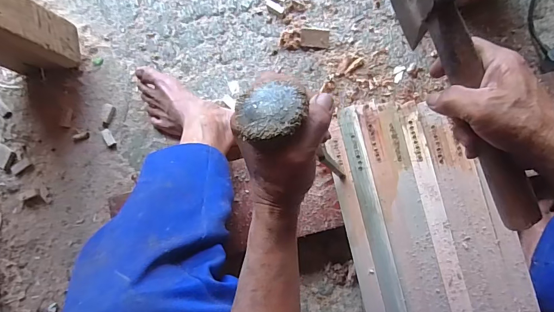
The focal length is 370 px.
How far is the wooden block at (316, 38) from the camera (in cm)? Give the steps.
Edges: (300, 38), (329, 38)
True size ≈ 5.6 cm
Apparent size = 329 − 300 = 29 px
Depth = focal length × true size / apparent size = 370 × 5.6 / 29 = 71.4 cm
